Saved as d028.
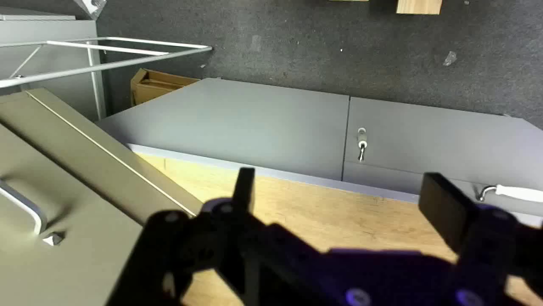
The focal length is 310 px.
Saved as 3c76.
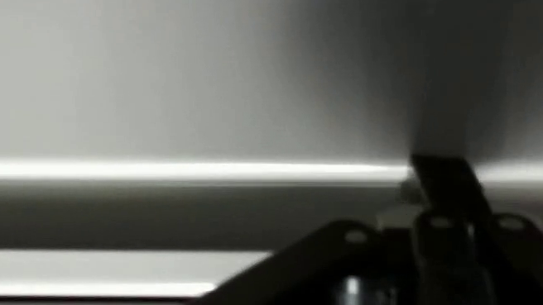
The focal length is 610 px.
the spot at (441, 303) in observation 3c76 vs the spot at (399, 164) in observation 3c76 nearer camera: the spot at (441, 303) in observation 3c76
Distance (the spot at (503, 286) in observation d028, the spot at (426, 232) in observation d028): 49.2 cm
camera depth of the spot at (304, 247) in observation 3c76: 12.1 cm
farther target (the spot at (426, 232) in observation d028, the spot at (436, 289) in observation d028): the spot at (426, 232) in observation d028
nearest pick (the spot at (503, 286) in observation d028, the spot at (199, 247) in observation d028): the spot at (503, 286) in observation d028
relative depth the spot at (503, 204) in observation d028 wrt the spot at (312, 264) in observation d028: 45.0 cm
